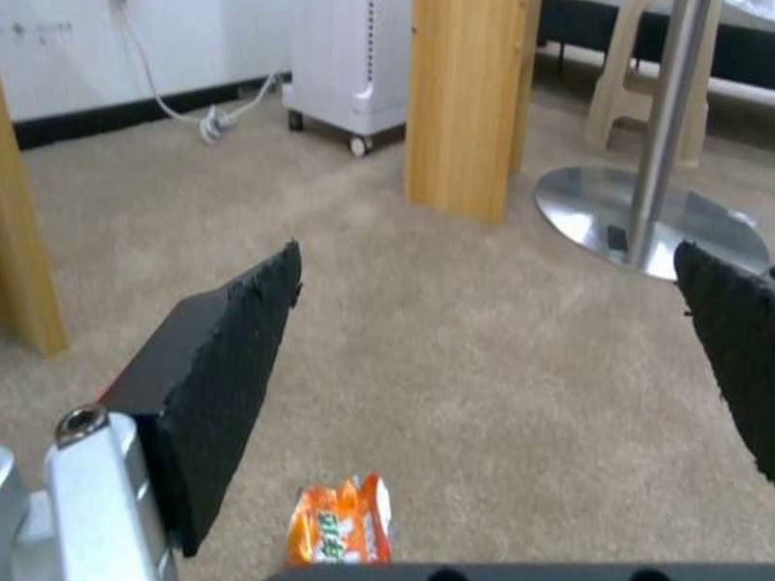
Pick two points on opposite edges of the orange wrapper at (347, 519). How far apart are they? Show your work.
Real size ≈ 8.9 cm
Opposite edges: (289, 521), (392, 518)
Size in pixels = sqrt((392 - 289)^2 + (521 - 518)^2) = 103 px
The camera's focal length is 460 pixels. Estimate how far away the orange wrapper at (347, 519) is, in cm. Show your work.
Depth = focal length * real size / size in pixels = 460 * 8.9 / 103 = 39.7 cm
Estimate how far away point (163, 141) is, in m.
1.178
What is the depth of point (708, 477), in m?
0.553
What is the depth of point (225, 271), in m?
0.775
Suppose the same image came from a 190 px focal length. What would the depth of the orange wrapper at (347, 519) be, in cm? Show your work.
Depth = focal length * real size / size in pixels = 190 * 8.9 / 103 = 16.4 cm
